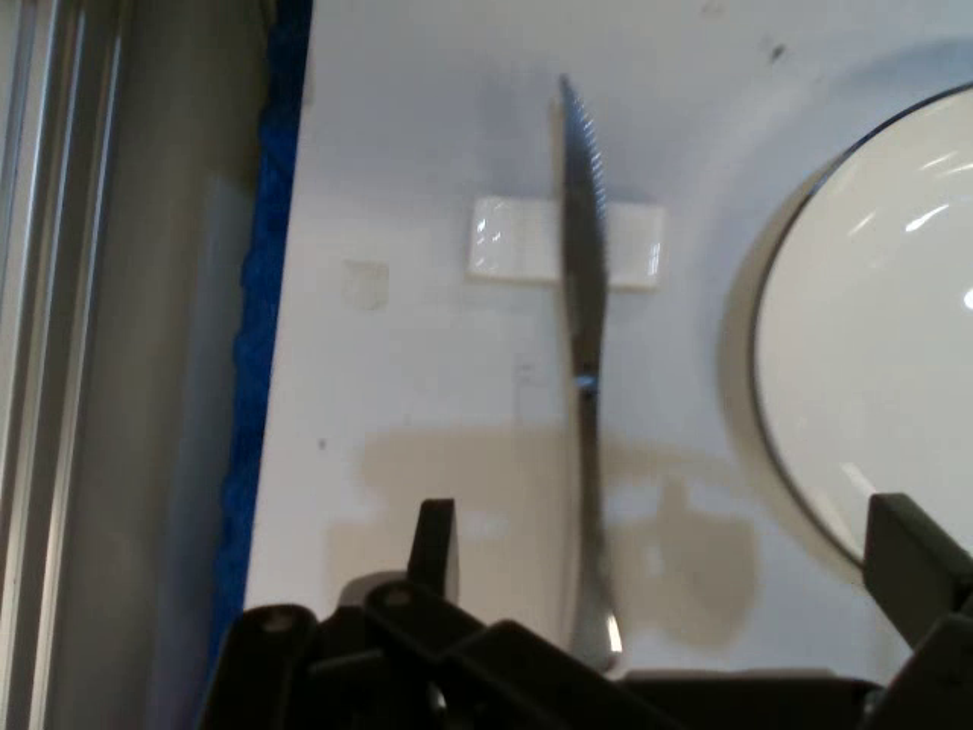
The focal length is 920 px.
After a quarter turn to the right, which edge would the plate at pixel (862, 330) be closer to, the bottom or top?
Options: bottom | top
bottom
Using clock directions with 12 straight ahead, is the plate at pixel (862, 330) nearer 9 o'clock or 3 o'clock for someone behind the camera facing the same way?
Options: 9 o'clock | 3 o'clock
3 o'clock
